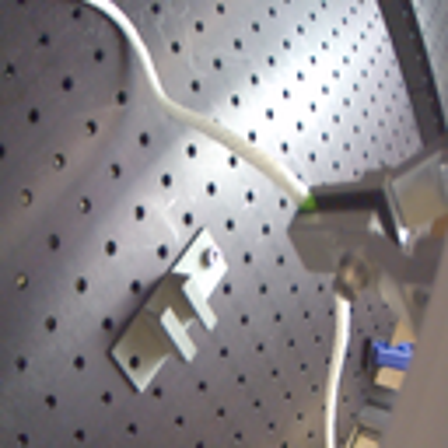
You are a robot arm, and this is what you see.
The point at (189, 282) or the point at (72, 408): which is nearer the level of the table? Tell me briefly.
It's the point at (72, 408).
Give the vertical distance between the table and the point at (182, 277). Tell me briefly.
It's 1.9 centimeters up.
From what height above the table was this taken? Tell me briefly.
It's 21.5 centimeters up.
